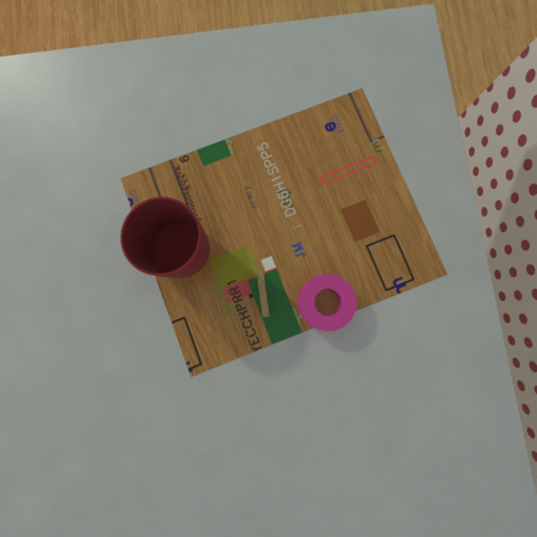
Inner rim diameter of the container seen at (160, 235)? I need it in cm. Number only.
8
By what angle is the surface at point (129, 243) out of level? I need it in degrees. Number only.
88
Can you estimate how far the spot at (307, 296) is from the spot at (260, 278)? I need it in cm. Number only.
6
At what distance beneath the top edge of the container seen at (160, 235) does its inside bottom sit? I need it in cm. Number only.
8
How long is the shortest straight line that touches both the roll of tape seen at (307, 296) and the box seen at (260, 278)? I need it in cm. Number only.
4
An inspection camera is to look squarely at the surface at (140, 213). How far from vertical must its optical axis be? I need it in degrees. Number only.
87
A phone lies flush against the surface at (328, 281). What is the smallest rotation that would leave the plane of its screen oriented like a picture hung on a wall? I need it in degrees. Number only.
90
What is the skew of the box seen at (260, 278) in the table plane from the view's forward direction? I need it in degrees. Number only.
5
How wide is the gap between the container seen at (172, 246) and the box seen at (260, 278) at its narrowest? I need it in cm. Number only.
6
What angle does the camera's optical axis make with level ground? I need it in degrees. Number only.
83
